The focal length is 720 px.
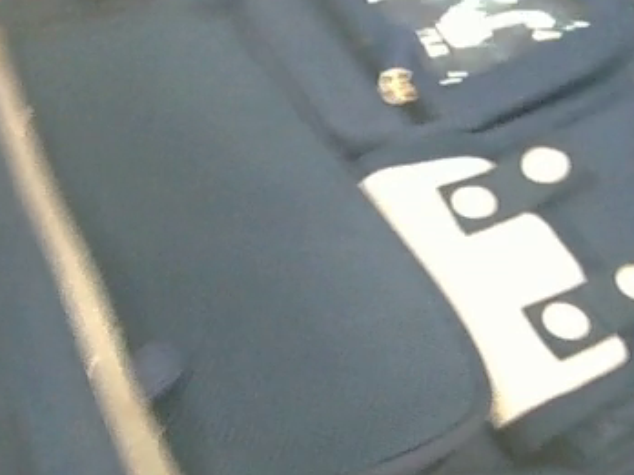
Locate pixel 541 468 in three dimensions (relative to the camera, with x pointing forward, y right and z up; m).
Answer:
(0.219, 0.071, -0.073)

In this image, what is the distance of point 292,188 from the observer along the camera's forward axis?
259 mm

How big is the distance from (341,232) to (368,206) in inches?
0.56

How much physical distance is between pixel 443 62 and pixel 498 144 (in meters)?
0.05

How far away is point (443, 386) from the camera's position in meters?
0.22

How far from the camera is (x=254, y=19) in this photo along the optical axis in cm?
31.4

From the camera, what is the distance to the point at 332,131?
0.906 ft

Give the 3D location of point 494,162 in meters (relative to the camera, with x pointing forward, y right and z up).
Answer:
(0.280, 0.070, 0.029)

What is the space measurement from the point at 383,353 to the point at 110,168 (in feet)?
0.38

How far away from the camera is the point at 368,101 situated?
0.29 metres

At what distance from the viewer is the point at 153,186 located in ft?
0.83

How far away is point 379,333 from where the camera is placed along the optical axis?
228 mm

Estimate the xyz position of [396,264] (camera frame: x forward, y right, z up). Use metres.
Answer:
(0.243, 0.027, -0.009)

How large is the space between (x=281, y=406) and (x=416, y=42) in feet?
0.58

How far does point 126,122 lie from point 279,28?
0.263 feet

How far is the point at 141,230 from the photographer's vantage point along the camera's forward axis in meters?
0.24

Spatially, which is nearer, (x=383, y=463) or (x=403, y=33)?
(x=383, y=463)

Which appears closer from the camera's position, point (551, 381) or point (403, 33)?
point (551, 381)

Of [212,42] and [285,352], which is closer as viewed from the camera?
[285,352]

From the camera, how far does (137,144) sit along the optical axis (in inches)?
10.30

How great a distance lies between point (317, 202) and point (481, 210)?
6.4 cm
